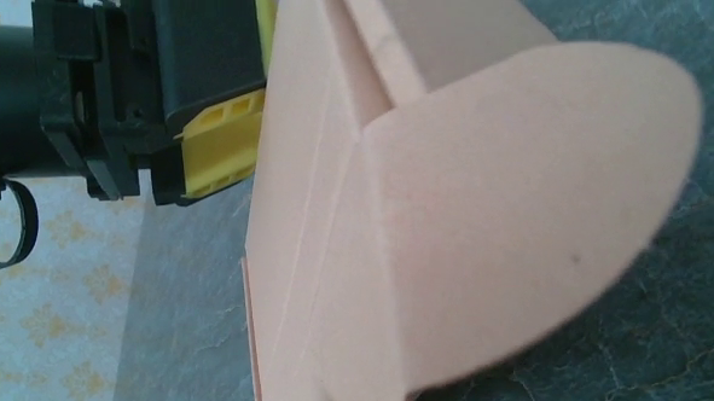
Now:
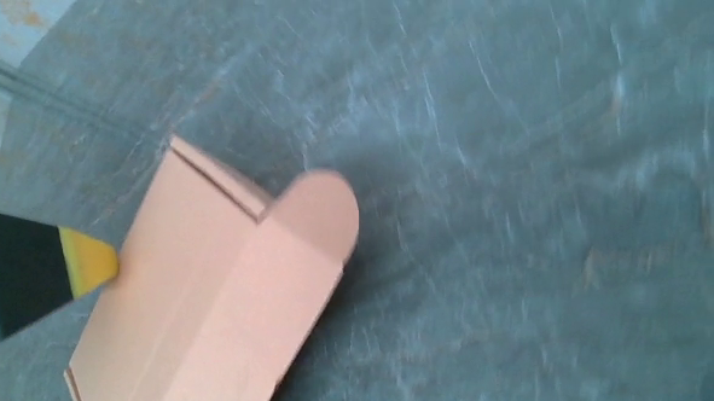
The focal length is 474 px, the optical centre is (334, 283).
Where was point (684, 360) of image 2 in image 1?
out of view
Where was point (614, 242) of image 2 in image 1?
out of view
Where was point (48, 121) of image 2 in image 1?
hidden
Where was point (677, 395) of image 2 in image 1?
out of view
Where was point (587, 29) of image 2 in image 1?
out of view
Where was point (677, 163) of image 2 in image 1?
out of view
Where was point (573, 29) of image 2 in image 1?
out of view
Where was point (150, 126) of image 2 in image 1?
hidden
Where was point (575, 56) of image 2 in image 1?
out of view
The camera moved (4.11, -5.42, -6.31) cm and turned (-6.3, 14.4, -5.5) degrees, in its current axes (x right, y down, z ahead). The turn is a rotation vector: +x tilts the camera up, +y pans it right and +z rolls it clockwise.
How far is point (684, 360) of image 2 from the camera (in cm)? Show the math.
In image 1: out of view, so can't triangulate
Depth ~ 12.5 cm
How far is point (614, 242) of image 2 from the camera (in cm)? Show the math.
In image 1: out of view, so can't triangulate
Depth ~ 14.2 cm
